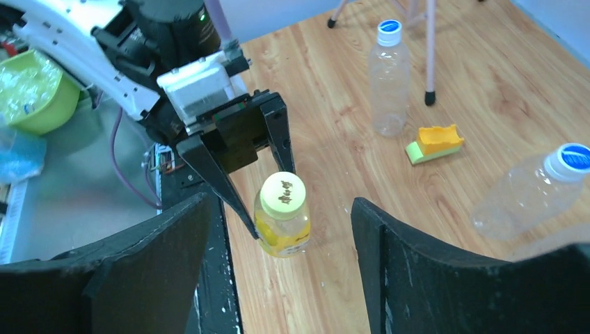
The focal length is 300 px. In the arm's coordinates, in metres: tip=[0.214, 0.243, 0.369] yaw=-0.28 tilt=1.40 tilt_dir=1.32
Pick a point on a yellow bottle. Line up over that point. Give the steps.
Yellow bottle: pixel (281, 210)
Spot straight below the gripper: (332, 291)
Offset right in the picture ≈ -0.009 m
Offset up in the picture ≈ 0.013 m
Picture right, in the arm's axes = (cos(yaw), sin(yaw)) = (cos(-0.28), sin(-0.28)) = (0.961, -0.276)
Picture up, in the arm's axes = (-sin(yaw), cos(yaw)) = (0.276, 0.961)
Move = offset right * picture right + offset up * picture up = -0.009 * (0.961, -0.276) + 0.013 * (0.276, 0.961) = (-0.005, 0.015) m
New position = tip + move = (0.214, 0.243) + (-0.005, 0.015) = (0.209, 0.258) m
Length of the move = sqrt((-0.005)^2 + 0.015^2) = 0.016 m
Lined up to begin with (within 0.02 m)? 0.016 < 0.02, so yes
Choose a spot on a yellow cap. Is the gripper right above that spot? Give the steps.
Yellow cap: pixel (283, 187)
Spot straight below the gripper: (332, 291)
Offset right in the picture ≈ -0.007 m
Offset up in the picture ≈ 0.027 m
Picture right, in the arm's axes = (cos(yaw), sin(yaw)) = (cos(-0.28), sin(-0.28)) = (0.961, -0.276)
Picture up, in the arm's axes = (-sin(yaw), cos(yaw)) = (0.276, 0.961)
Move = offset right * picture right + offset up * picture up = -0.007 * (0.961, -0.276) + 0.027 * (0.276, 0.961) = (0.001, 0.028) m
New position = tip + move = (0.214, 0.243) + (0.001, 0.028) = (0.215, 0.271) m
Length of the move = sqrt(0.001^2 + 0.028^2) = 0.028 m
Lined up (within 0.02 m)? 0.028 >= 0.02, so no
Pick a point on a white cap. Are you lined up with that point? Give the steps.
White cap: pixel (566, 163)
Spot straight below the gripper: (332, 291)
Offset right in the picture ≈ 0.230 m
Offset up in the picture ≈ 0.075 m
Picture right, in the arm's axes = (cos(yaw), sin(yaw)) = (cos(-0.28), sin(-0.28)) = (0.961, -0.276)
Picture up, in the arm's axes = (-sin(yaw), cos(yaw)) = (0.276, 0.961)
Move = offset right * picture right + offset up * picture up = 0.230 * (0.961, -0.276) + 0.075 * (0.276, 0.961) = (0.242, 0.009) m
New position = tip + move = (0.214, 0.243) + (0.242, 0.009) = (0.456, 0.252) m
Length of the move = sqrt(0.242^2 + 0.009^2) = 0.242 m
Lined up (within 0.02 m)? 0.242 >= 0.02, so no
